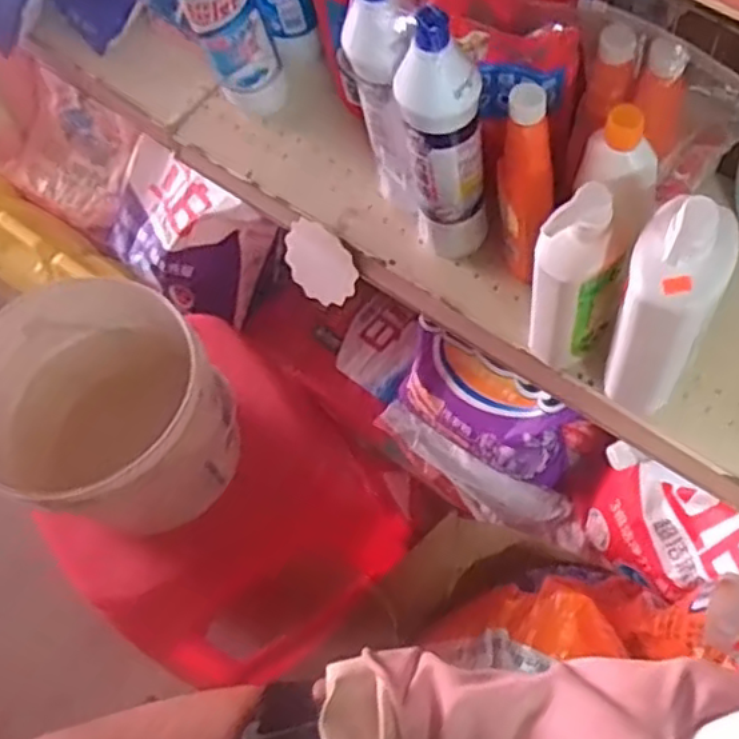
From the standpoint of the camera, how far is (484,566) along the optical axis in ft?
3.293

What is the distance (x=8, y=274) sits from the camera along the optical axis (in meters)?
1.339

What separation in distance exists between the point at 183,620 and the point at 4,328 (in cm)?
33.0

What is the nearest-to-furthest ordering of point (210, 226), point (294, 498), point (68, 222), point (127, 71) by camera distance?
point (294, 498)
point (127, 71)
point (210, 226)
point (68, 222)

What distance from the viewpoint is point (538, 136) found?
2.179ft

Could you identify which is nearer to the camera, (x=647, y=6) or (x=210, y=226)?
(x=647, y=6)

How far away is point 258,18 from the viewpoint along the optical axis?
84.6cm

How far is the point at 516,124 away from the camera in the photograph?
0.660 metres

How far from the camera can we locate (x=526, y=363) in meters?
0.787

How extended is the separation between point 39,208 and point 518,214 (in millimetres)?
884

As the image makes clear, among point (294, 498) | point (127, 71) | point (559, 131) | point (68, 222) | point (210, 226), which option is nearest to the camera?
point (559, 131)

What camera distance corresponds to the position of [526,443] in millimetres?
1000

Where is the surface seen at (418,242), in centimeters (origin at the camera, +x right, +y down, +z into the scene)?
(5.6, -13.6, 85.3)

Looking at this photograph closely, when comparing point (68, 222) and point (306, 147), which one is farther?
point (68, 222)

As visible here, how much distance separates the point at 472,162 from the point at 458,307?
0.159 metres

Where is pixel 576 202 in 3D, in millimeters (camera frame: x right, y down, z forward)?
(161, -129, 595)

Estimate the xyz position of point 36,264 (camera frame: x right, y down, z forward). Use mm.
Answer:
(-505, -159, 1335)

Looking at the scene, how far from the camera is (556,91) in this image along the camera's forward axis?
735 mm

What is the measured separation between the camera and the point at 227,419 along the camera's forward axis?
0.816m

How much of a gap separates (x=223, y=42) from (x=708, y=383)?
0.595m

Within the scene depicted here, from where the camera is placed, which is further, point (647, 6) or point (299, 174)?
point (299, 174)

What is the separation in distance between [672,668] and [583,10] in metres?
0.551

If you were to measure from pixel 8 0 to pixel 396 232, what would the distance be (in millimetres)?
523
